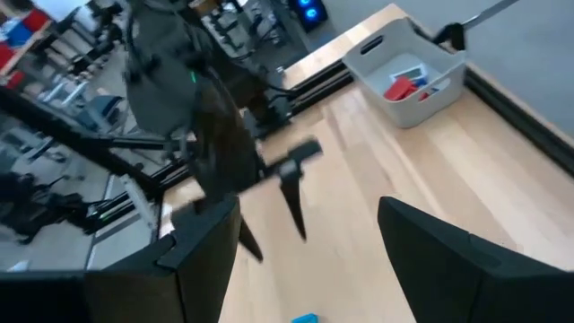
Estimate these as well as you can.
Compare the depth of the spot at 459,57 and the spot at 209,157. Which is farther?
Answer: the spot at 459,57
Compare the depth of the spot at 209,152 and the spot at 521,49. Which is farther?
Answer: the spot at 521,49
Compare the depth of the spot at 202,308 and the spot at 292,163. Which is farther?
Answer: the spot at 292,163
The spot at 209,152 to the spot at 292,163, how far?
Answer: 0.086 meters
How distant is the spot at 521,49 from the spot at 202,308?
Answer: 1.868 meters
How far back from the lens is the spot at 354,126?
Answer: 0.572 meters
